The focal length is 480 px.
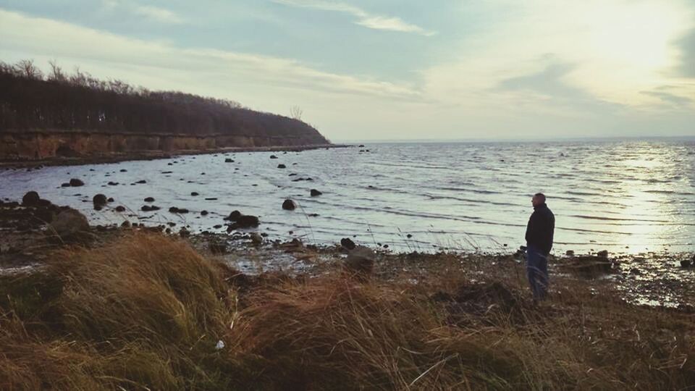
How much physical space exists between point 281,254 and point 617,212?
15030mm

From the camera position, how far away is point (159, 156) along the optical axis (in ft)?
239

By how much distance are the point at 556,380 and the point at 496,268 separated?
25.6 feet

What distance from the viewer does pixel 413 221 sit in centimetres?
1797

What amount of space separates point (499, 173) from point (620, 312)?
124ft

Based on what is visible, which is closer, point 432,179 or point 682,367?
point 682,367

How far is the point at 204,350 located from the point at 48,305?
1869 mm

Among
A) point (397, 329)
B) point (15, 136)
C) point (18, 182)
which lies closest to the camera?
point (397, 329)

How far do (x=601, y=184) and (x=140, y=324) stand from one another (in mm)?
33403

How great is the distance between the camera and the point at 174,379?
128 inches

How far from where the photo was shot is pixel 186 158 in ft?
242

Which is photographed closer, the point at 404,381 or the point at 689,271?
the point at 404,381

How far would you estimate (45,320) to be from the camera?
4.43 metres

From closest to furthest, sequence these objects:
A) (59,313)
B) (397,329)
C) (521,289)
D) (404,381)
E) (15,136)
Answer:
(404,381) < (397,329) < (59,313) < (521,289) < (15,136)

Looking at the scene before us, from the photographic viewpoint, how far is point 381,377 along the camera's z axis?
330 centimetres

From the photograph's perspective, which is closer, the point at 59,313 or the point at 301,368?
the point at 301,368

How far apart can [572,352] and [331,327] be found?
1825mm

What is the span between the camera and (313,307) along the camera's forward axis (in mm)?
4062

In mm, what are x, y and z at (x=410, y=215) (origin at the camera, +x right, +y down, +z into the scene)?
(2570, 808, 19281)

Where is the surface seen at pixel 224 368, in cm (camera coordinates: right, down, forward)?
(-93, 131, 360)

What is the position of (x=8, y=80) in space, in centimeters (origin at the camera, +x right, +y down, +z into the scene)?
(-5432, -1849, 7612)

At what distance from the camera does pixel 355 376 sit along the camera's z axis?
3320 mm

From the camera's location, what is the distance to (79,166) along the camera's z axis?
159 feet
